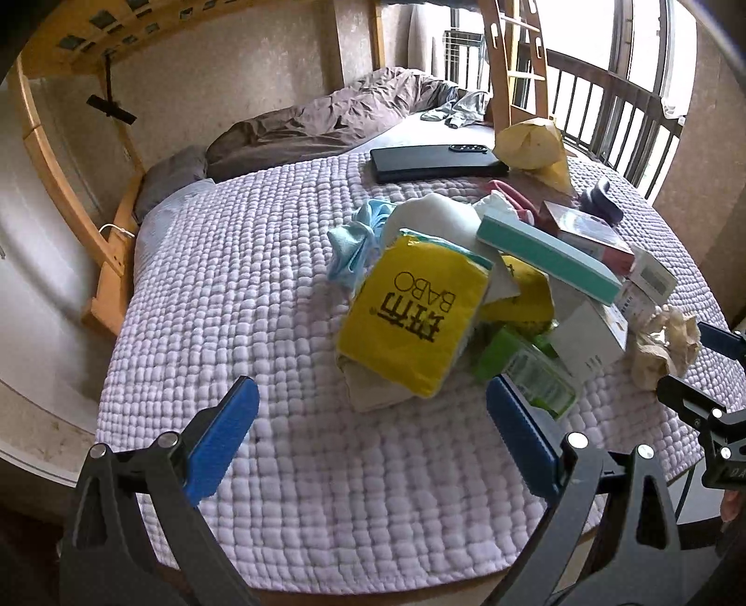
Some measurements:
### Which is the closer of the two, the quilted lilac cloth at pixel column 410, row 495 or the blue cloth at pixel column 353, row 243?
The quilted lilac cloth

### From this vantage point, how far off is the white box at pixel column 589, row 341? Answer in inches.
4.7 inches

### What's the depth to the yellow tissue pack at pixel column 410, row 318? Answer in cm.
13.1 centimeters

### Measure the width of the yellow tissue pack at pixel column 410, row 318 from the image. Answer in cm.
5.6 centimeters

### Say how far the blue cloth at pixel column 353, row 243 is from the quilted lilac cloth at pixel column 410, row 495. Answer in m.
0.159 meters

